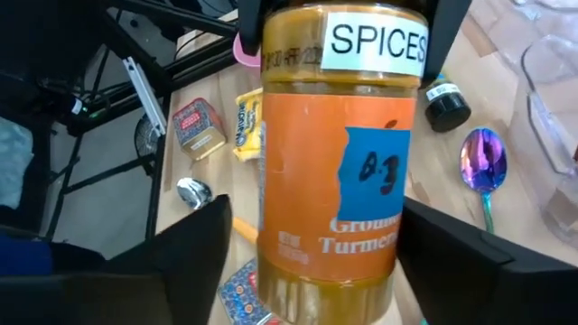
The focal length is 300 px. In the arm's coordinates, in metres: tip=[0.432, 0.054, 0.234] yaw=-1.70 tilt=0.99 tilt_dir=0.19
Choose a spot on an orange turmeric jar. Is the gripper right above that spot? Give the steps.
Orange turmeric jar: pixel (339, 162)
Going straight down, the gripper lands at: (316, 210)
Offset right in the picture ≈ 0.019 m
Offset up in the picture ≈ -0.004 m
Picture right, in the arm's axes = (cos(yaw), sin(yaw)) = (cos(-1.70), sin(-1.70)) = (-0.129, -0.992)
Picture up, in the arm's axes = (-sin(yaw), cos(yaw)) = (0.992, -0.129)
Move = offset right × picture right + offset up × picture up = 0.019 × (-0.129, -0.992) + (-0.004) × (0.992, -0.129) = (-0.006, -0.018) m
New position = tip + move = (0.432, 0.054) + (-0.006, -0.018) = (0.426, 0.036) m
Distance to move = √((-0.006)² + (-0.018)²) = 0.019 m
Lined up (within 0.02 m)? 0.019 < 0.02, so yes
